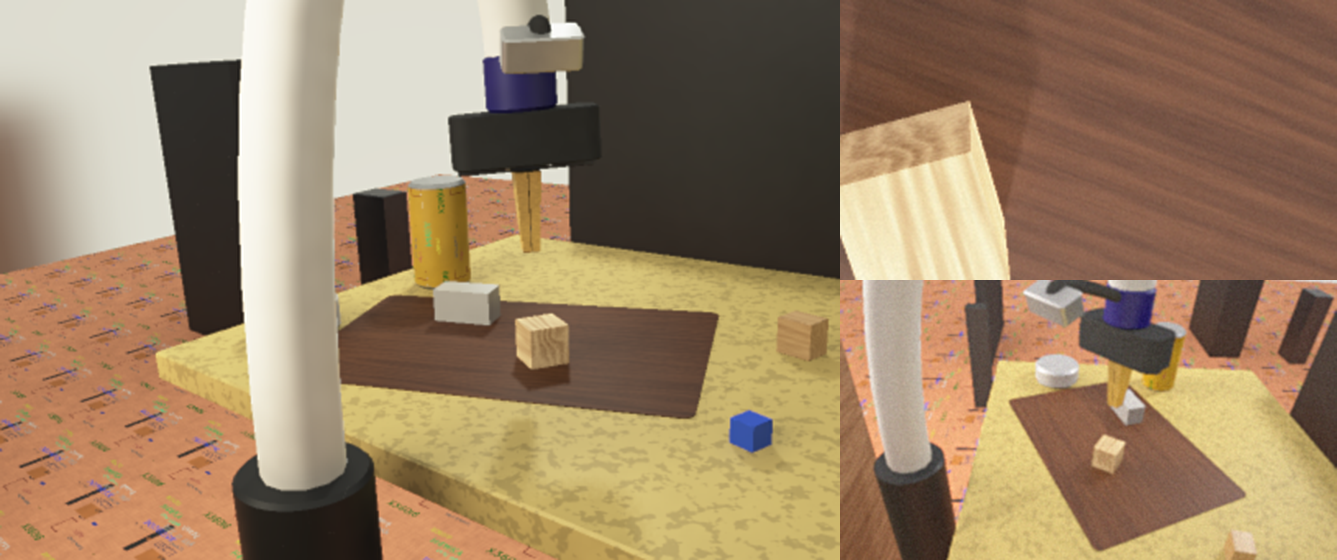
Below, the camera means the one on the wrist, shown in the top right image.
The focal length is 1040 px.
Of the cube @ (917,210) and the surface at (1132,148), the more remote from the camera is the surface at (1132,148).
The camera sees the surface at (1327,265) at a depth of 29.3 centimeters.
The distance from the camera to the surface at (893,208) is 23.4 centimeters.
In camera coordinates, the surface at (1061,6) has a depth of 25.7 centimeters.
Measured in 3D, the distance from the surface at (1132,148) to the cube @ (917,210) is 6.5 centimeters.
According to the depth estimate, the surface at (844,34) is 25.3 centimeters from the camera.
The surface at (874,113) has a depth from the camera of 26.1 centimeters.
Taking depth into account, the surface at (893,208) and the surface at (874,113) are 3.7 centimeters apart.
